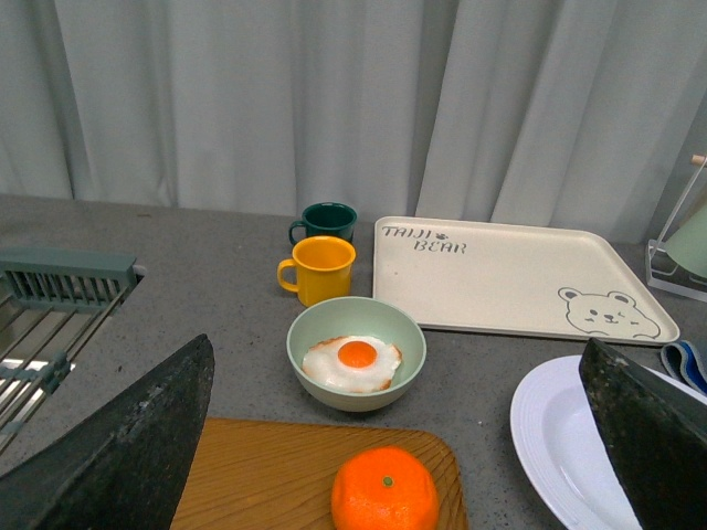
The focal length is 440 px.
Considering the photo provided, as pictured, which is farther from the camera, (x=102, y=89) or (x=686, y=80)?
(x=102, y=89)

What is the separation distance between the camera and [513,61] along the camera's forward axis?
1.990ft

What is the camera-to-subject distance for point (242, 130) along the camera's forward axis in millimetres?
680

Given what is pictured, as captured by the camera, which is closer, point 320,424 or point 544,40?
point 320,424

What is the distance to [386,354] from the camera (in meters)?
0.46

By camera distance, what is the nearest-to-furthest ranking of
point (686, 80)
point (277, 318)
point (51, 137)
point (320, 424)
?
point (320, 424)
point (277, 318)
point (686, 80)
point (51, 137)

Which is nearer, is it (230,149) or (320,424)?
(320,424)

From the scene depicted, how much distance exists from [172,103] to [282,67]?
182mm

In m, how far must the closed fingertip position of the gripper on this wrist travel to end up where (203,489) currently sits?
0.30

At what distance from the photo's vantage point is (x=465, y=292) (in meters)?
0.60

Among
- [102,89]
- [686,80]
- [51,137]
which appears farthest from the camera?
[51,137]

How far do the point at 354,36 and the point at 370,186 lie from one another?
218 mm

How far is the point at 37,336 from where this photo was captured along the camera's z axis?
0.57m

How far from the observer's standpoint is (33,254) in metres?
0.61

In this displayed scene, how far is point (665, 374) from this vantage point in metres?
0.49

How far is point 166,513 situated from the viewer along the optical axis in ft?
0.27

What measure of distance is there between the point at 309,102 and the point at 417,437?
1.639 ft

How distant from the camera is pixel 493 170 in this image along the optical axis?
27.57 inches

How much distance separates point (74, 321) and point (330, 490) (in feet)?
1.49

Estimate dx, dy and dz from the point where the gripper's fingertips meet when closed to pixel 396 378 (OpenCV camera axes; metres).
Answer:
(0.032, 0.085, 0.328)

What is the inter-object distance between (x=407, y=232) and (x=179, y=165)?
391 millimetres

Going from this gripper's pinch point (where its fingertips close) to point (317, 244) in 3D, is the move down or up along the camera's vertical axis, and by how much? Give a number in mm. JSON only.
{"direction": "up", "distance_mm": 52}

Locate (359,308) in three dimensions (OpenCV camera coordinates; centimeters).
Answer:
(0.7, 4.0, 48.0)

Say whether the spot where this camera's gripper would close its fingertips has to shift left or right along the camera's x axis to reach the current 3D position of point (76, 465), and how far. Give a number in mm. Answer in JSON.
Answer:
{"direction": "left", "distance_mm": 49}

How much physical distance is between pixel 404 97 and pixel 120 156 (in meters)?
0.47

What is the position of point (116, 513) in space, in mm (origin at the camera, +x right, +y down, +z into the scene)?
(-36, 37, 66)

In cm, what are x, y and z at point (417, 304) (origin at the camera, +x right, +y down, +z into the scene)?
(8.2, 4.2, 56.9)
